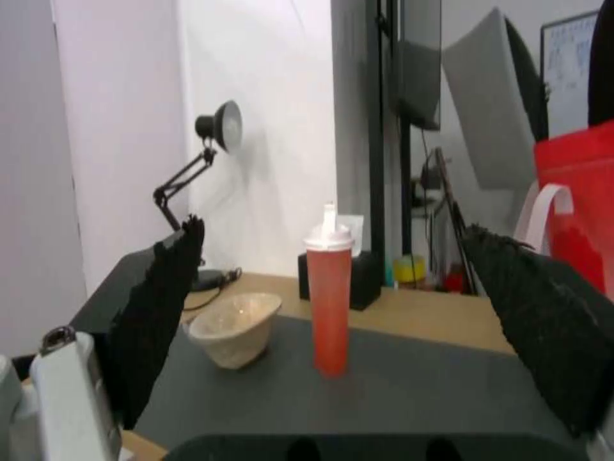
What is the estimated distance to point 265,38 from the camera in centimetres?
108.9

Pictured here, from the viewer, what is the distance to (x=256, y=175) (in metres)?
1.164

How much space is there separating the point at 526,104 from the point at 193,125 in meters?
1.632

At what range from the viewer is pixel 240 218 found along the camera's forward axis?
3.983 feet

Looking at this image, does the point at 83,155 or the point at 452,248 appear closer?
the point at 83,155

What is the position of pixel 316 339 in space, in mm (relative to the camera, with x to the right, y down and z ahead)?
(14, 143, 542)

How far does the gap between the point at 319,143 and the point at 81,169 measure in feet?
2.955

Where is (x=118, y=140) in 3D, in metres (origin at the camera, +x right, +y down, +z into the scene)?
(-0.744, -0.264, 1.204)

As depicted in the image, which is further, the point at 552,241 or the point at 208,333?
the point at 208,333

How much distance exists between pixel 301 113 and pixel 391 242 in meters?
0.602

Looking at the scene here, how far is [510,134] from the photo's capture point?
161.4 cm

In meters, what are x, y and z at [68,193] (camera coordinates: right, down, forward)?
(-0.890, -0.104, 1.138)

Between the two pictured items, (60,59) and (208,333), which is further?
(60,59)

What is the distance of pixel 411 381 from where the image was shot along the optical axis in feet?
1.690

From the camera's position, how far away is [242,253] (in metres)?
1.223

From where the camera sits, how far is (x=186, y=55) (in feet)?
4.200

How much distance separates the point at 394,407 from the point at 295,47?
887 mm

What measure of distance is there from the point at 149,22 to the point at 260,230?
2.506ft

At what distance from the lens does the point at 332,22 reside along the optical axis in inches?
38.30

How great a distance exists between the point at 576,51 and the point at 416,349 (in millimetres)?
2588

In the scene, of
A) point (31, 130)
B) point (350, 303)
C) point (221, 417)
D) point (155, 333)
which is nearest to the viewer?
point (155, 333)

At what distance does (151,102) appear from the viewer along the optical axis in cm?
125.0

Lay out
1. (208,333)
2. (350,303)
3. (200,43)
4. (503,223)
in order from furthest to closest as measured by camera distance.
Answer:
(503,223) > (200,43) > (350,303) > (208,333)
